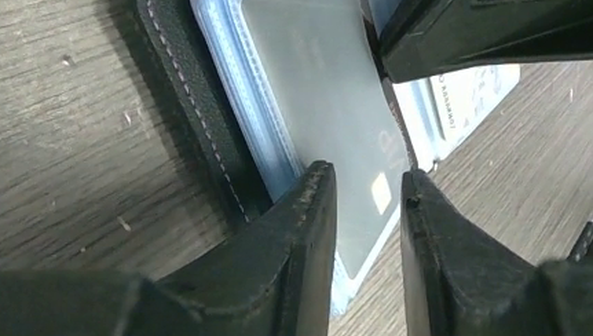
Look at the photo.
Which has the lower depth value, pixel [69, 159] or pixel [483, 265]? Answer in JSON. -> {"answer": "pixel [483, 265]"}
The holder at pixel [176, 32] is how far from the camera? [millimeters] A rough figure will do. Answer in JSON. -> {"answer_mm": 123}
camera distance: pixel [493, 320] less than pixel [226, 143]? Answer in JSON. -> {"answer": true}
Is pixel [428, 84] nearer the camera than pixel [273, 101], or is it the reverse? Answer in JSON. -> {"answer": "pixel [273, 101]"}
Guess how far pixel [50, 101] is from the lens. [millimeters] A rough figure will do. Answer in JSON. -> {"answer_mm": 115}
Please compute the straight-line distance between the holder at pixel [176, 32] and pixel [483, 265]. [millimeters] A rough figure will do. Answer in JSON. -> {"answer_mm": 77}
